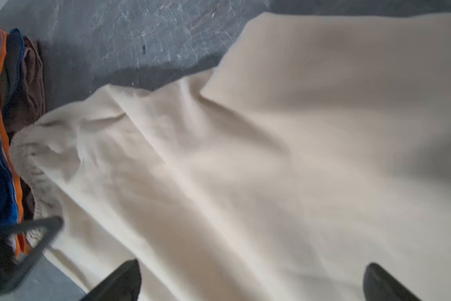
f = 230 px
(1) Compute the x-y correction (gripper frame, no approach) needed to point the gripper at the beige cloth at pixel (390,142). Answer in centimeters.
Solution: right 8.4 centimeters, then up 2.5 centimeters
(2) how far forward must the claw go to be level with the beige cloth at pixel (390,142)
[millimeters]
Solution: ~61 millimeters
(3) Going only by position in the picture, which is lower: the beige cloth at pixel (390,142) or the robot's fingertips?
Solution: the robot's fingertips
